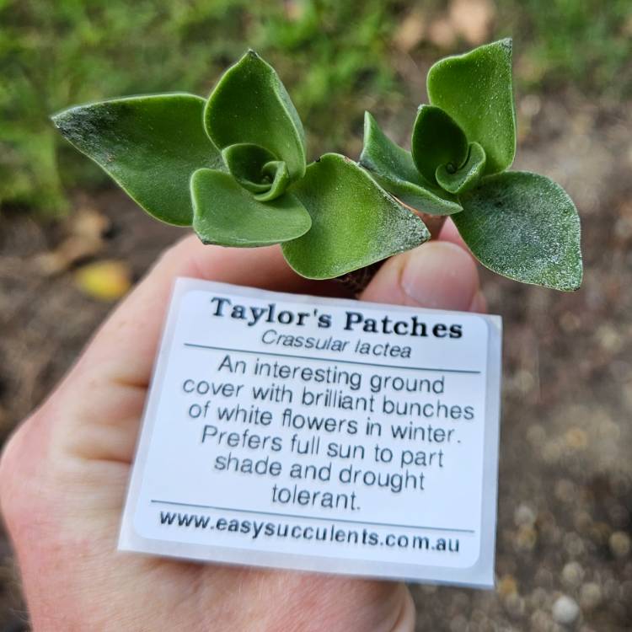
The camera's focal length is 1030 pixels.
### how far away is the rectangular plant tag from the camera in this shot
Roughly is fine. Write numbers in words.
Seven inches.

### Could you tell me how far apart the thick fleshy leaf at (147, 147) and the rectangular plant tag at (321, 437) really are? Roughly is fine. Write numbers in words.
Two inches.

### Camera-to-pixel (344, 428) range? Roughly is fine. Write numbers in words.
Seven inches.

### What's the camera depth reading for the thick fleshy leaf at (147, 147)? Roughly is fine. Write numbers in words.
Seven inches.

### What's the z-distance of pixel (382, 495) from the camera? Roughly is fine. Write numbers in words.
Seven inches.

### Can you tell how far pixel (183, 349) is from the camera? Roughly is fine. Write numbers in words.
Seven inches.

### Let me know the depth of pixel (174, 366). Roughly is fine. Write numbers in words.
Seven inches.

